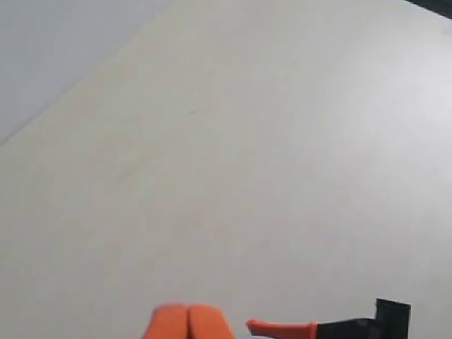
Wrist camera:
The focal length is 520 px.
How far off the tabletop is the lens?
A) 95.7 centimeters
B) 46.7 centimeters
B
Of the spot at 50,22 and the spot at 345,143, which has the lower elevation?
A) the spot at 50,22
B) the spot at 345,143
B
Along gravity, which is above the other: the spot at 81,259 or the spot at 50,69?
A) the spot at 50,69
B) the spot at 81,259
A
